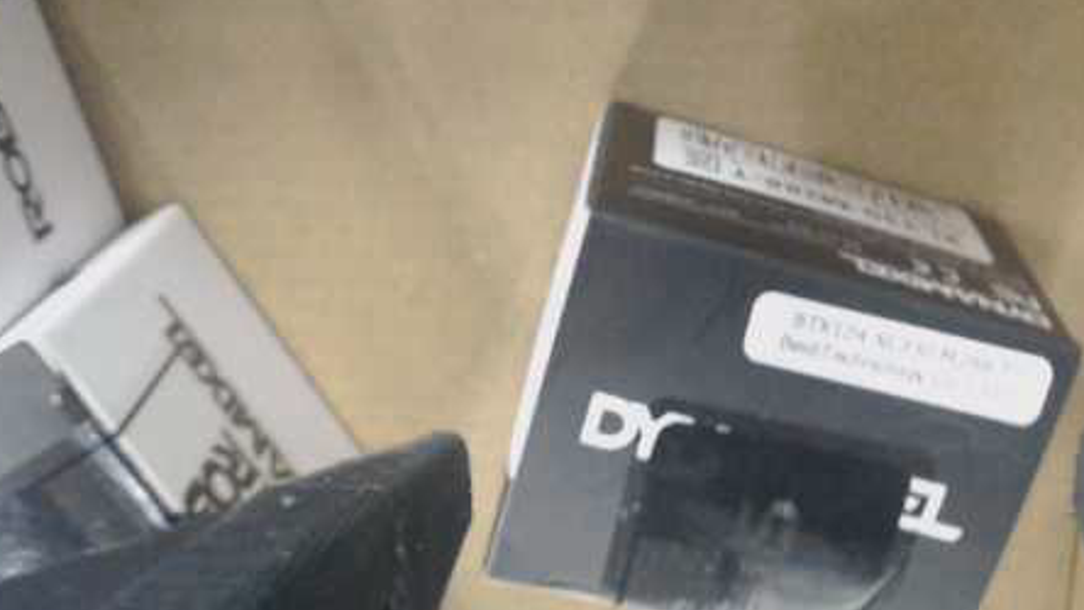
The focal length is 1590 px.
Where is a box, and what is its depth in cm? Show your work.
Location: (784, 425)
Endpoints: (539, 334), (1033, 478)
Span in pixels = sqrt((1033 - 539)**2 + (478 - 334)**2) = 515 px
Actual span ~ 5.9 cm
Distance = focal length * actual span / span in pixels = 1590 * 5.9 / 515 = 18.2 cm
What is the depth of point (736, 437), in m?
0.182
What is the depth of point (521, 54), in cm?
21.4
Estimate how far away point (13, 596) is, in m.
0.102
